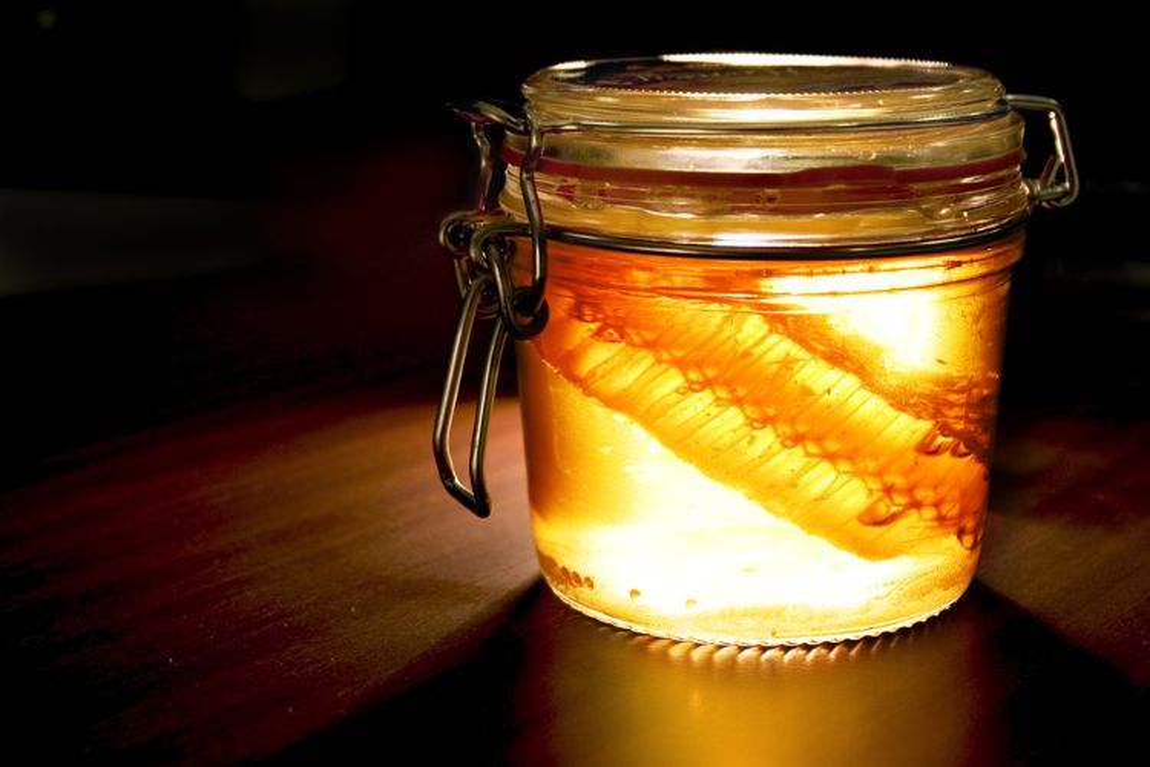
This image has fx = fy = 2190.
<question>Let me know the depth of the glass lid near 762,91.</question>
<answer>Approximately 41.0 cm.</answer>
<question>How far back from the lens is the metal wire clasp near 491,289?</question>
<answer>Approximately 42.8 cm.</answer>
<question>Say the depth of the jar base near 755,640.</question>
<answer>Approximately 41.4 cm.</answer>
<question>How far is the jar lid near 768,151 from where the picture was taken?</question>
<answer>Approximately 39.5 cm.</answer>
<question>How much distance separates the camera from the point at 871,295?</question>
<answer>Approximately 40.4 cm.</answer>
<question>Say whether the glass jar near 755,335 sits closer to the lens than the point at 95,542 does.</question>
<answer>Yes.</answer>
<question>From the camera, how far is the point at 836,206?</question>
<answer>Approximately 39.7 cm.</answer>
